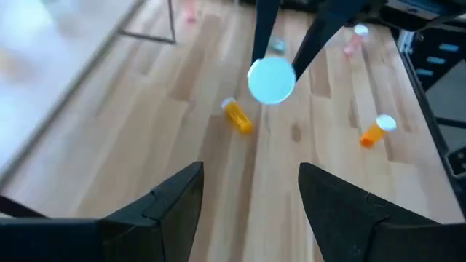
Prompt: Should someone push the white cap @ (386, 122) leftward, as the camera sees it, to bring it within the gripper's reach?
Response: yes

Prompt: If a laser dot intended for the orange bottle @ (234, 110) fell on the white cap @ (386, 122), would the dot be off to the left or right of where it should be?
Response: right

